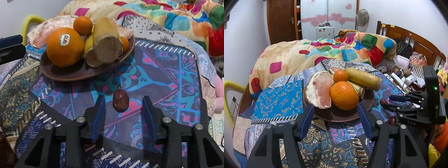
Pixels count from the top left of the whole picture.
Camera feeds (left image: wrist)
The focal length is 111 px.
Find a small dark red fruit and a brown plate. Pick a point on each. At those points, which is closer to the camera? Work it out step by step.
Small dark red fruit: pixel (120, 100), depth: about 12.7 cm
Brown plate: pixel (76, 73), depth: about 15.9 cm
Compare the depths: 12.7 < 15.9
Closer to the camera: small dark red fruit
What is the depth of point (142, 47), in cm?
21.4
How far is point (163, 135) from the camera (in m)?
0.065
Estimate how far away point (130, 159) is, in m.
0.087
